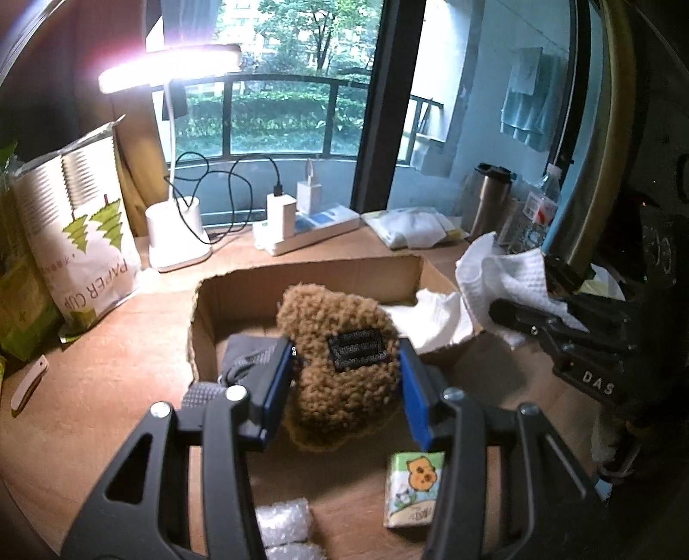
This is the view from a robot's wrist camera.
(1) How far does the surface at [315, 345] lie from the point of view of this shot?
Solution: 105 millimeters.
(2) Which one is more in the foreground, the surface at [134, 408] or the surface at [150, 334]?
Solution: The surface at [134, 408].
(3) Would you say the surface at [379, 368] sits under 62 millimeters away from the camera? Yes or no?
Solution: No.
(4) distance from camera to the surface at [184, 138]?
Solution: 434 millimeters.
(5) distance from camera to the surface at [249, 140]?
Solution: 499 millimeters.
(6) What depth would a depth sensor at the camera report for the surface at [506, 162]?
Solution: 1541 millimeters.
